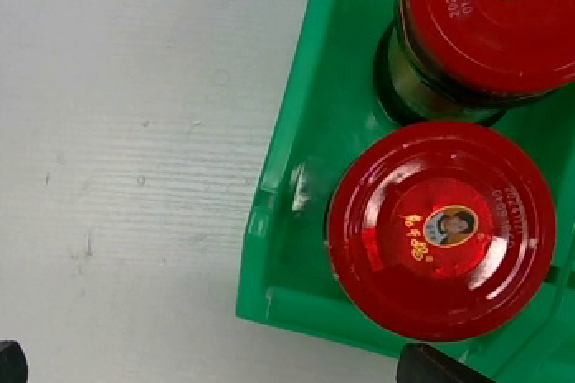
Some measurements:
1. To pick up the red cap at x=441, y=231, how wide is it across? (in inches) Reply in plain English.
The real width of the red cap at x=441, y=231 is roughly 2.6 inches.
2. Need depth of the red cap at x=441, y=231 from the camera. (in inches) Reply in plain English.
The distance between the lens and the red cap at x=441, y=231 is 7.4 inches.
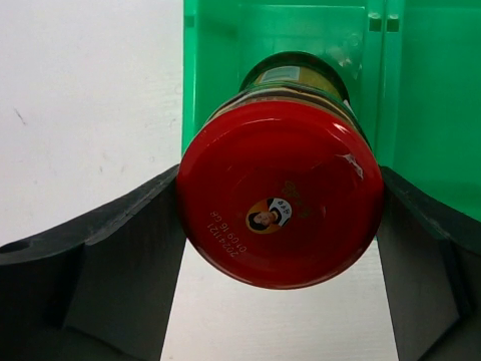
3. Need depth of the green three-compartment tray from the camera. (in inches) Reply in plain English.
The distance between the lens and the green three-compartment tray is 11.3 inches.
